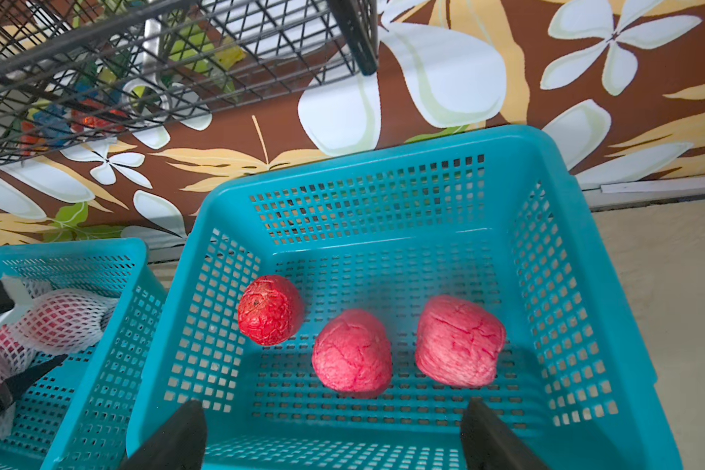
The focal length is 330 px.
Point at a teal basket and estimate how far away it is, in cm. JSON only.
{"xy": [462, 216], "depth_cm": 35.9}
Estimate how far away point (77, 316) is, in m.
0.42
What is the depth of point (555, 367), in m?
0.25
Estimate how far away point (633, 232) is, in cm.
31.8
